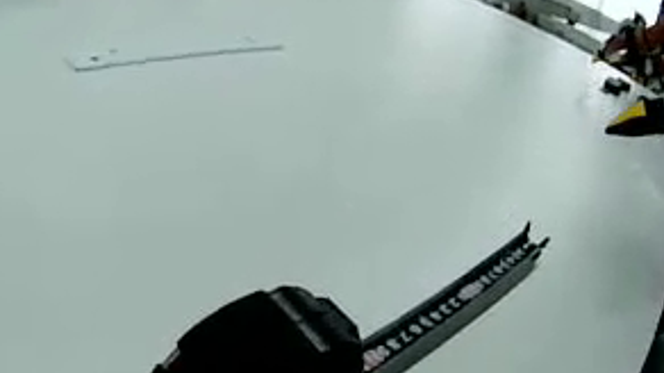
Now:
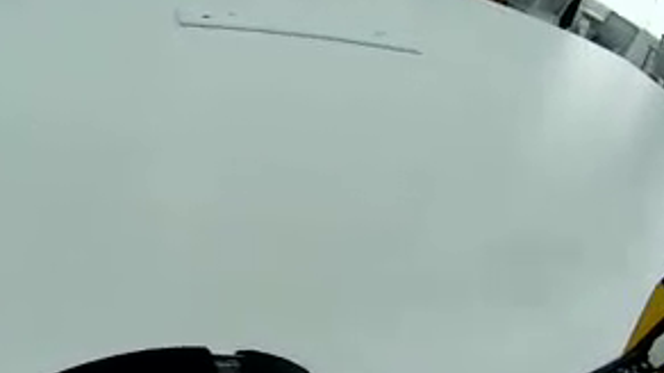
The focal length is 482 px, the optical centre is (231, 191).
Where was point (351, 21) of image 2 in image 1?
[218, 32]
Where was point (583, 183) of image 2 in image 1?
[448, 125]
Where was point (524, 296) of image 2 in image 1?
[424, 222]
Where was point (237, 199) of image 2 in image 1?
[191, 206]
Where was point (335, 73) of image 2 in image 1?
[223, 85]
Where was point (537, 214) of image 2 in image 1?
[417, 160]
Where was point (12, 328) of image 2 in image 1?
[72, 350]
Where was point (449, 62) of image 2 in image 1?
[311, 50]
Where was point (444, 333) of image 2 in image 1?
[375, 262]
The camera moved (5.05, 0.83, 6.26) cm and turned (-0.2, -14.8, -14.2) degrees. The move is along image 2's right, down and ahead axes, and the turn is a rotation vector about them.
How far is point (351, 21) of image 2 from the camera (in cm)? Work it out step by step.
Same point in image 1: (218, 32)
Lens distortion: too large to triangulate
Depth: about 53.1 cm
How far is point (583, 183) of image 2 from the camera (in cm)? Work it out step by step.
Same point in image 1: (448, 125)
Lens distortion: too large to triangulate
Depth: about 33.5 cm
